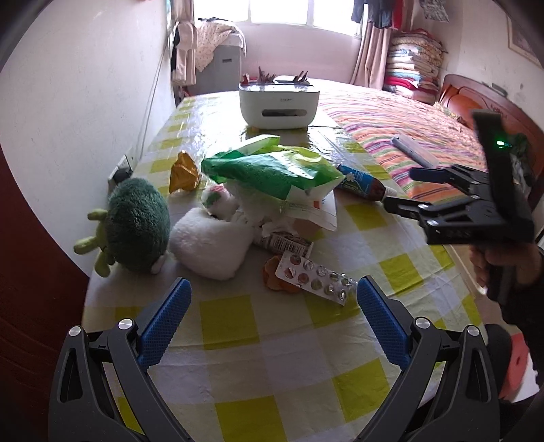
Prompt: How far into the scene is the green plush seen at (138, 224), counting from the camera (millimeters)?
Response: 181 millimeters

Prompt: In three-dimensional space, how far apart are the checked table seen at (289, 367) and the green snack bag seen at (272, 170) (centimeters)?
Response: 18.7 centimeters

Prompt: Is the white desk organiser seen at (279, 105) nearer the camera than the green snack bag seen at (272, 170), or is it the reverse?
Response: the green snack bag

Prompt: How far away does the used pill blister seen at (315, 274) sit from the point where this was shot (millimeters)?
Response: 211 millimeters

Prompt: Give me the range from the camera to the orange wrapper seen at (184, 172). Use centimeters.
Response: 30.7 centimeters

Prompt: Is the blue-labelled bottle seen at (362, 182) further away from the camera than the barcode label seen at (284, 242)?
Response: yes

